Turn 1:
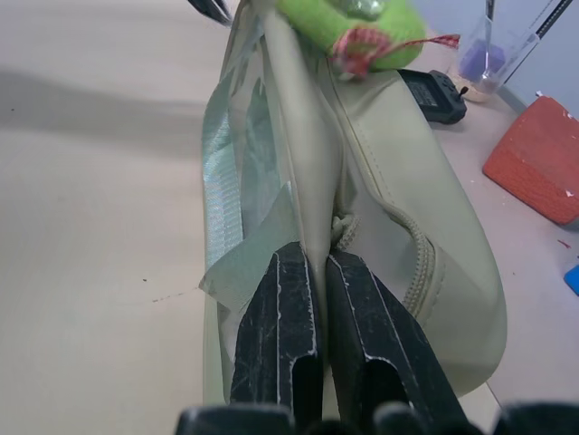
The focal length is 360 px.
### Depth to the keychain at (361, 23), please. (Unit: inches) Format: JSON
{"estimate_in": 6.0}

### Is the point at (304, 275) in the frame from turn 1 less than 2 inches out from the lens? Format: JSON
{"estimate": false}

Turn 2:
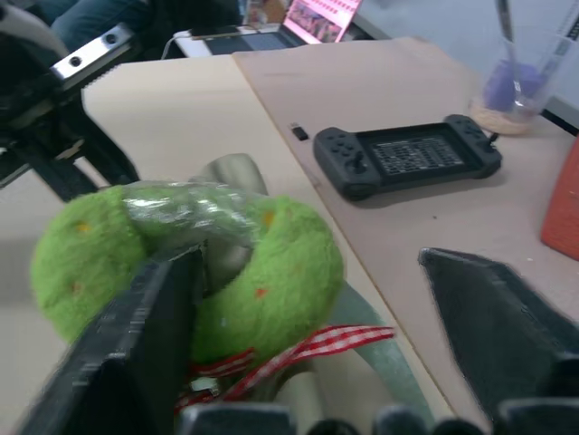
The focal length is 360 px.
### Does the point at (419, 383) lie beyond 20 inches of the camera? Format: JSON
{"estimate": false}

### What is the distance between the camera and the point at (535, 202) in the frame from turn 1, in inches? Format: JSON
{"estimate_in": 17.6}

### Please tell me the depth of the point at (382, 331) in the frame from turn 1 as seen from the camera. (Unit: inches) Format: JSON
{"estimate_in": 2.5}

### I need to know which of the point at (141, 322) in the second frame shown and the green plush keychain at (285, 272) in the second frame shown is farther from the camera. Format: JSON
{"estimate": "green plush keychain at (285, 272) in the second frame shown"}

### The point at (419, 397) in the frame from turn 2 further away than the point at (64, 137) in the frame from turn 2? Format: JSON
{"estimate": true}

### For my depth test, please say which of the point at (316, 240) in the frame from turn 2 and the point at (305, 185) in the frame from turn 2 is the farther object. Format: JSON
{"estimate": "point at (305, 185) in the frame from turn 2"}

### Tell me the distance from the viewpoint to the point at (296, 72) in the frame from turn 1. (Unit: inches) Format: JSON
{"estimate_in": 5.2}

